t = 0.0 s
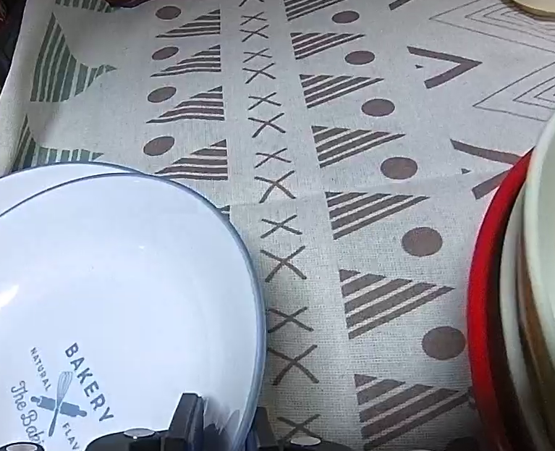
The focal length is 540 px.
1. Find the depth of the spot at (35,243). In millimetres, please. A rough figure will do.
200 mm
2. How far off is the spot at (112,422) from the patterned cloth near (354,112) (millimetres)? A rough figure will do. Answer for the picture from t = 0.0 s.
201 mm
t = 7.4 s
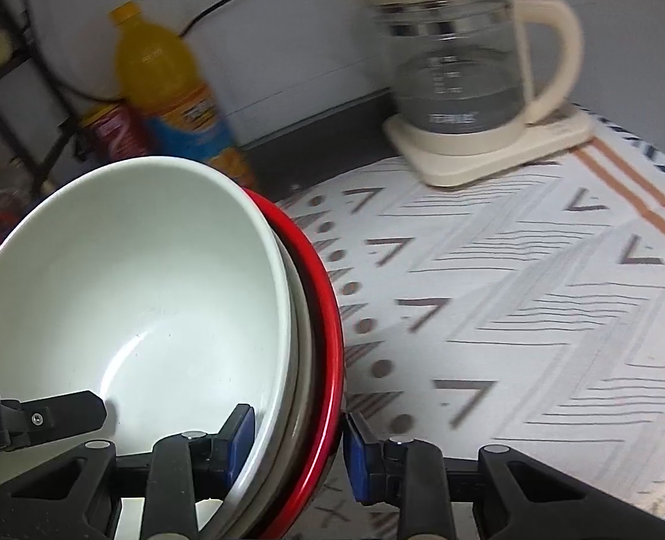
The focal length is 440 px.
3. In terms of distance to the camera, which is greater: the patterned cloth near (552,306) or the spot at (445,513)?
the patterned cloth near (552,306)
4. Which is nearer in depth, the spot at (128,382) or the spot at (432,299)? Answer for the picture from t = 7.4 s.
the spot at (128,382)
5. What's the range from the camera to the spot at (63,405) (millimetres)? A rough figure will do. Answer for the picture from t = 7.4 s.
131 mm
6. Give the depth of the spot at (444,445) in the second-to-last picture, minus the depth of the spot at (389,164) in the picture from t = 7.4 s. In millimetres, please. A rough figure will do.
-313 mm
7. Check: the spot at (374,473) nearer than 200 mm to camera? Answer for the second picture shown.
yes
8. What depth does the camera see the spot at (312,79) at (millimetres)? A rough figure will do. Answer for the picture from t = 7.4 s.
524 mm
